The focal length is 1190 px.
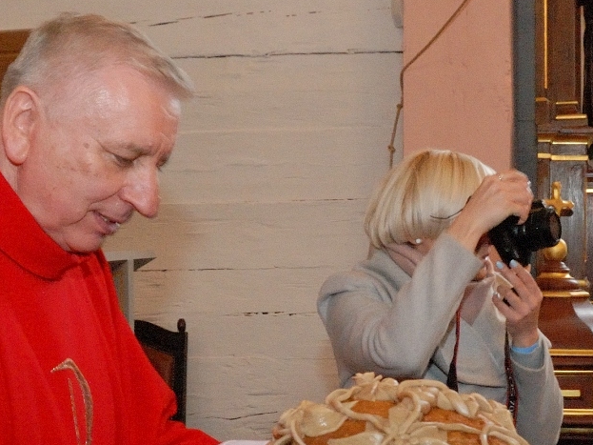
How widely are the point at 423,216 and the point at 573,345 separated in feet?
2.56

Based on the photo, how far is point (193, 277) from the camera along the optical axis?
506 centimetres

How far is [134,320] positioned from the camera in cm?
491

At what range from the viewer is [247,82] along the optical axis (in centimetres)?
501

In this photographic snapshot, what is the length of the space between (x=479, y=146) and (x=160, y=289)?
157 cm

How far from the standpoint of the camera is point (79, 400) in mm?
2119

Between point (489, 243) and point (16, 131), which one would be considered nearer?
point (16, 131)

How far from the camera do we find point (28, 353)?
2.03 m

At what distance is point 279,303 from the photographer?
16.2 ft

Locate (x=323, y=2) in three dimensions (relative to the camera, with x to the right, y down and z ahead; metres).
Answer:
(0.11, -0.87, 4.90)

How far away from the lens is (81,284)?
229cm

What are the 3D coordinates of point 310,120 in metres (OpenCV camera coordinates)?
(0.06, -0.41, 4.92)

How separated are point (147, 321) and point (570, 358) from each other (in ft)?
7.20

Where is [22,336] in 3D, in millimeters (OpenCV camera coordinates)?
(-455, 194, 2038)

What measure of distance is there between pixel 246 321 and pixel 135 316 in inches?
18.2

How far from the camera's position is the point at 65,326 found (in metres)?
2.19

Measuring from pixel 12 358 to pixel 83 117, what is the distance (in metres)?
0.41

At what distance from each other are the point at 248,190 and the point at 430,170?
2.15 m

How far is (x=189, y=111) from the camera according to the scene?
5.07m
